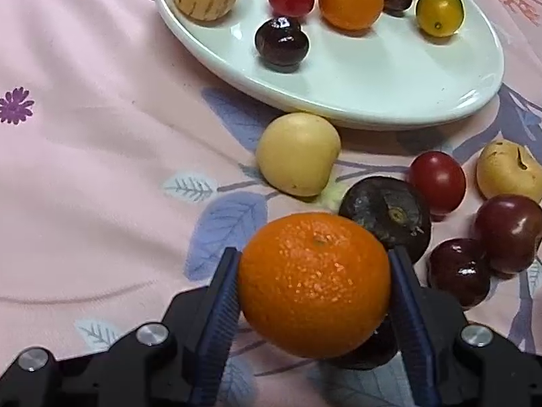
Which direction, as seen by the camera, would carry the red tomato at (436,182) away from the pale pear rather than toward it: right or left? Right
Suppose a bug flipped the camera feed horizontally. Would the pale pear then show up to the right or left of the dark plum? Right
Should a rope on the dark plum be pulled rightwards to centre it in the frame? No
